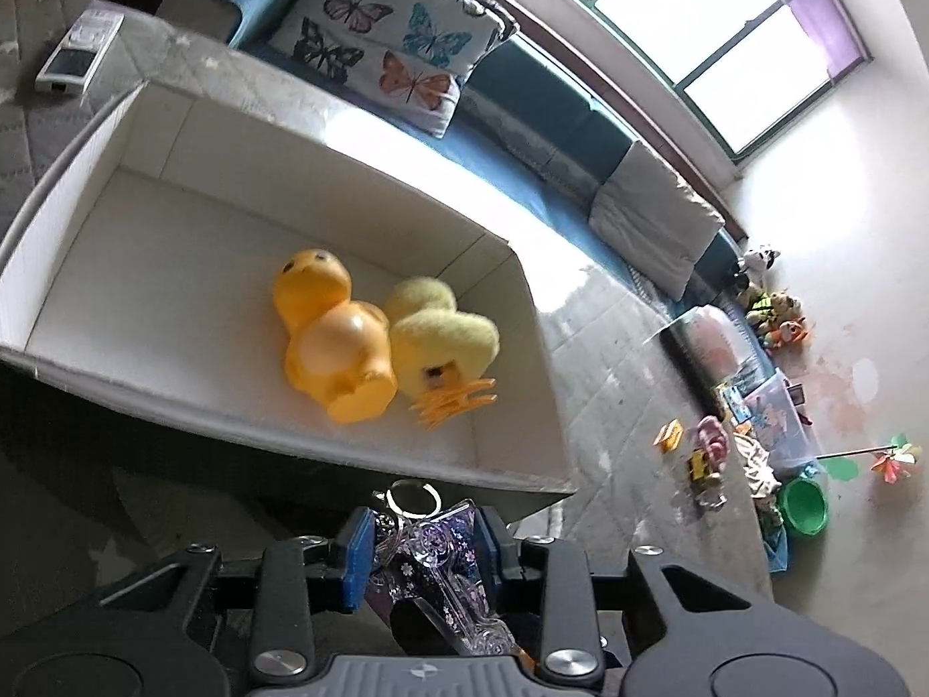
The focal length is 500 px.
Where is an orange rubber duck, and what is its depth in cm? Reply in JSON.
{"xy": [329, 338], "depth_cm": 22.7}
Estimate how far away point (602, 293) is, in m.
0.59
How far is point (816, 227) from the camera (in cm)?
185.3
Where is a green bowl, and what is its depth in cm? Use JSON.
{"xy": [805, 505], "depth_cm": 153.5}
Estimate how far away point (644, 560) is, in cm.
8.6
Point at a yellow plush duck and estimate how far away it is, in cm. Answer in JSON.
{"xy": [443, 344], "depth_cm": 26.4}
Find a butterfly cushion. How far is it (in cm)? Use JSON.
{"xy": [390, 29], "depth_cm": 115.0}
